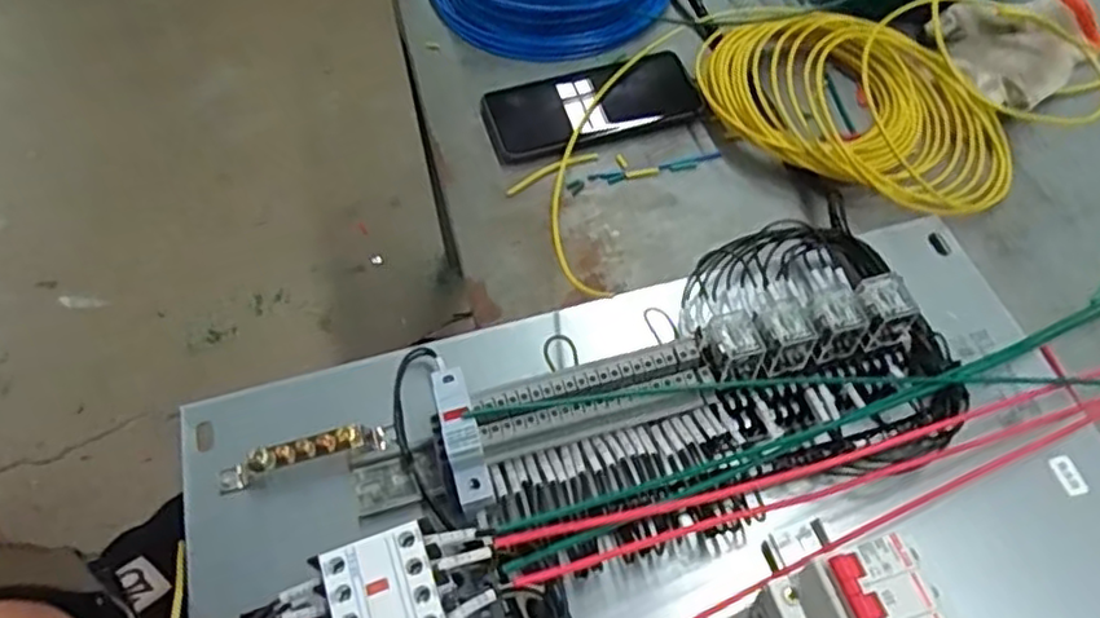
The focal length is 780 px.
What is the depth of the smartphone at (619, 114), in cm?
61.4
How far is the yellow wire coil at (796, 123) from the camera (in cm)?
58.9
